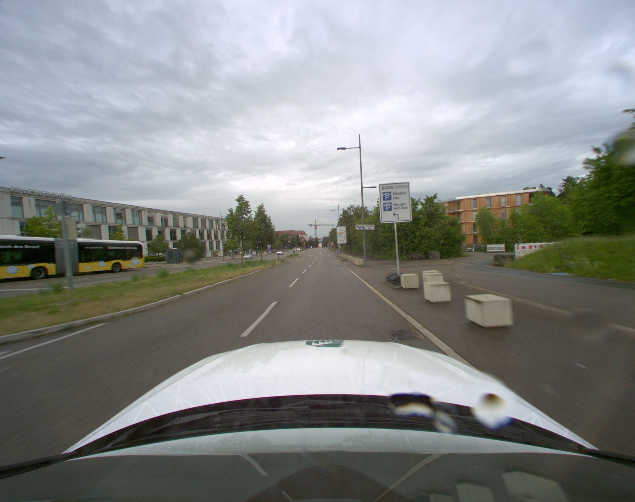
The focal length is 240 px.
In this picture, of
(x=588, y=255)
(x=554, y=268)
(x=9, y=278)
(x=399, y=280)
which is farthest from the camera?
(x=9, y=278)

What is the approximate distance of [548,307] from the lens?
5174mm

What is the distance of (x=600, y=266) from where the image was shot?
8.93 metres

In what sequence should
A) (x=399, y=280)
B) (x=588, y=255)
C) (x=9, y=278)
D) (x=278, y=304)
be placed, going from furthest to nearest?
(x=9, y=278) → (x=588, y=255) → (x=399, y=280) → (x=278, y=304)

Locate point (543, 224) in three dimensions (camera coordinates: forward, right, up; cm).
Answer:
(3040, 2840, 323)

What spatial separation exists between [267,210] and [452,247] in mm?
21153

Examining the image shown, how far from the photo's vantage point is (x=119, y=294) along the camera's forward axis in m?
8.03

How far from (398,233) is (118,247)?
29.1 m

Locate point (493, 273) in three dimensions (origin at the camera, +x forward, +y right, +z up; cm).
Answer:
(1110, 802, -109)

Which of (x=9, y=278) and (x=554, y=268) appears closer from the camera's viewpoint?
(x=554, y=268)

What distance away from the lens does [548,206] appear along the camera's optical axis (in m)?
30.4

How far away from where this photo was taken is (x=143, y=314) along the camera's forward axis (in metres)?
6.12

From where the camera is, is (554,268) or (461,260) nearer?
(554,268)

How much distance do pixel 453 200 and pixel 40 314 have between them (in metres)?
76.2

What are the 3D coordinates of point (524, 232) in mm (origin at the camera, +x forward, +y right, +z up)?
(32576, 27834, 2353)

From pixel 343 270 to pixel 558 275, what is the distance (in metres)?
11.3

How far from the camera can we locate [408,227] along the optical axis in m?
24.3

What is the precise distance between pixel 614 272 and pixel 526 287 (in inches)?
151

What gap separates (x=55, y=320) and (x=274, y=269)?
552 inches

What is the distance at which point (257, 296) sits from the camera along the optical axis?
816cm

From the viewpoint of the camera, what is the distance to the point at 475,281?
904cm

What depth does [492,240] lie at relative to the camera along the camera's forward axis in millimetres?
32986

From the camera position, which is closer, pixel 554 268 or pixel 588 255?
pixel 588 255
